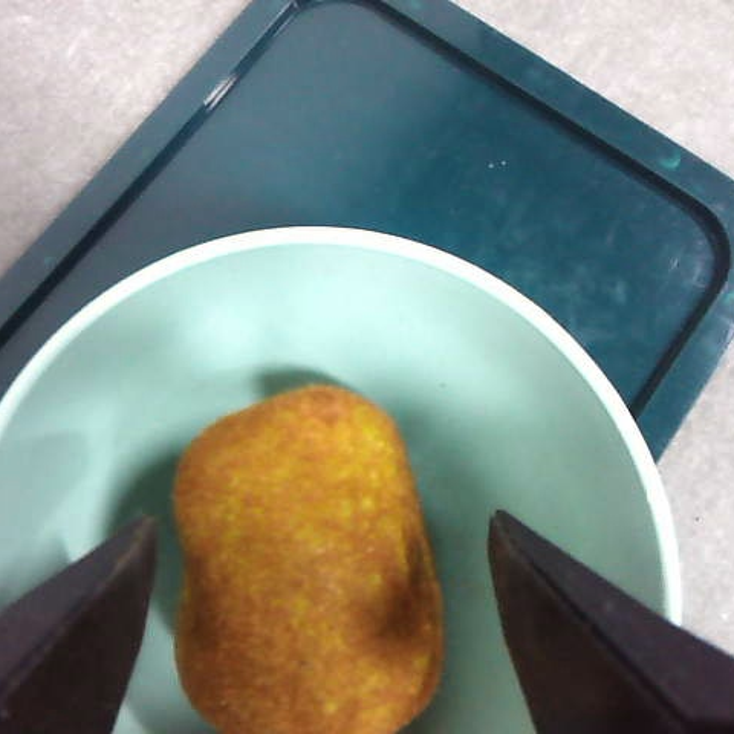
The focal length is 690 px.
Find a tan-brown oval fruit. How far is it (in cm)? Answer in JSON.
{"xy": [306, 558], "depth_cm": 12.8}
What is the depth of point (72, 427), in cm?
14.0
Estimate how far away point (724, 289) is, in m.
0.185
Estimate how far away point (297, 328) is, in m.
0.160
